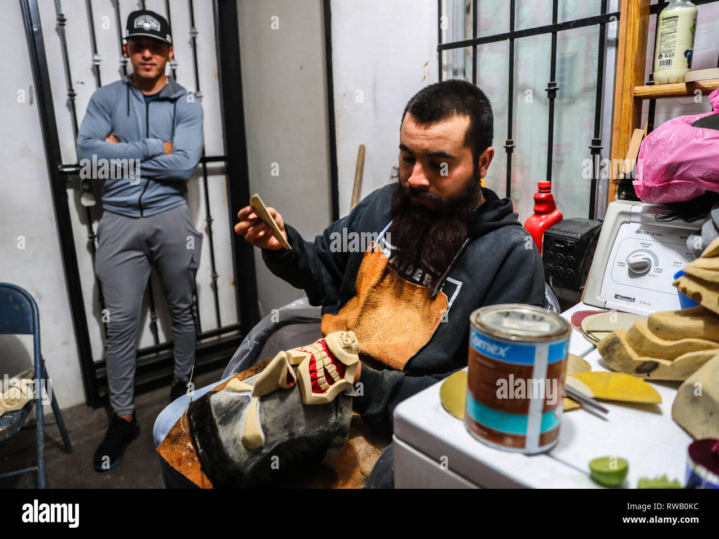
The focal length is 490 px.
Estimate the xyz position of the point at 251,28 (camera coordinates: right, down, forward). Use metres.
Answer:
(-0.57, -1.27, 2.57)

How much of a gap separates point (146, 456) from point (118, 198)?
1149 mm

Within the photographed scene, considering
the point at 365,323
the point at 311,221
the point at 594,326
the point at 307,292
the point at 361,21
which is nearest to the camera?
the point at 594,326

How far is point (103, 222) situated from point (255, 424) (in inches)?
70.7

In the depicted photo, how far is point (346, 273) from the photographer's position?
4.41ft

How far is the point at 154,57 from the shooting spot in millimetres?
2164

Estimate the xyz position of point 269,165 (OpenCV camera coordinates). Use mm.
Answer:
(-492, -567, 2659)

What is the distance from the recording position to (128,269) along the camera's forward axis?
2221 millimetres

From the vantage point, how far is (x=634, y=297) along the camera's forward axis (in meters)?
1.02

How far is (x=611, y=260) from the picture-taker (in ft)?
3.52

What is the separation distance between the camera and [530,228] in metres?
1.51

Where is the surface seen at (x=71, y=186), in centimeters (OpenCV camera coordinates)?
(-133, -38, 225)

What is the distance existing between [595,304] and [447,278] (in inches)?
13.0

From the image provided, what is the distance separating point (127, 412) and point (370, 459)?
1643mm

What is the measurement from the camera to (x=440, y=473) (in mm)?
581

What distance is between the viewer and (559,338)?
1.69 ft

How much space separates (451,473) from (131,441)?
2090 mm

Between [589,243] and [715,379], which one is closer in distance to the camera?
[715,379]

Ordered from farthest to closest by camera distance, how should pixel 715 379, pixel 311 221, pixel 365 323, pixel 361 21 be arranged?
1. pixel 311 221
2. pixel 361 21
3. pixel 365 323
4. pixel 715 379

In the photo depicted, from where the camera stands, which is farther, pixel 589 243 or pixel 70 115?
pixel 70 115

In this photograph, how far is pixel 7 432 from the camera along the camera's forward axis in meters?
1.68

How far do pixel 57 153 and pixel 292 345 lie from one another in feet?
5.03

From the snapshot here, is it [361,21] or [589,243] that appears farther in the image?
[361,21]
